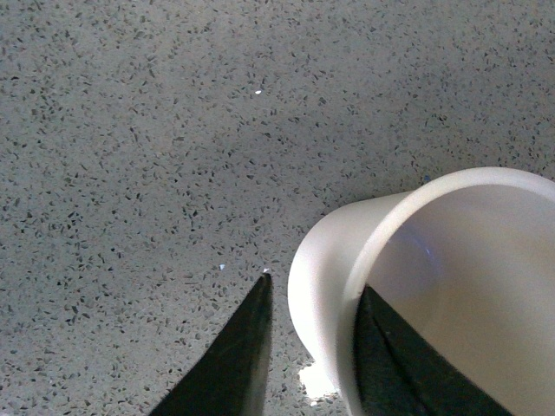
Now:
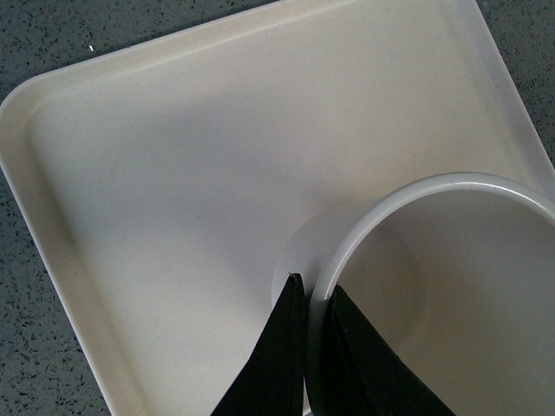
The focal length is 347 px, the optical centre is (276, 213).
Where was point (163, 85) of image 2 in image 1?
out of view
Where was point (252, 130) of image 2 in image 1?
out of view
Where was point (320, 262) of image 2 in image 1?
moved
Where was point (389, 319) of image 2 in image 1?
out of view
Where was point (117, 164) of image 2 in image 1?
out of view
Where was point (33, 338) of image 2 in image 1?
out of view
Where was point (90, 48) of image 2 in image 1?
out of view
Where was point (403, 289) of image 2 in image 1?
out of view
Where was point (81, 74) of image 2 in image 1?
out of view
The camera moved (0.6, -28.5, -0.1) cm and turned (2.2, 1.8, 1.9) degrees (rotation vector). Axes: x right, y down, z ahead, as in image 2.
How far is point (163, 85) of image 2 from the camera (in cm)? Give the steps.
In image 1: out of view, so can't triangulate
Depth by eye ≈ 20.1 cm
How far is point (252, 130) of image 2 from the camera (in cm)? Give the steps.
In image 1: out of view, so can't triangulate
Depth by eye ≈ 20.7 cm
